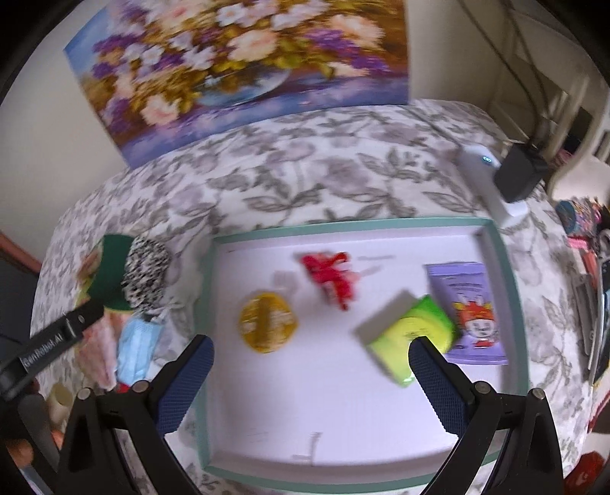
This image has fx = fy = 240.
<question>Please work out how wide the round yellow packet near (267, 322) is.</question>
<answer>0.050 m</answer>
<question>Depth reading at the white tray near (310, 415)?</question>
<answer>0.172 m</answer>
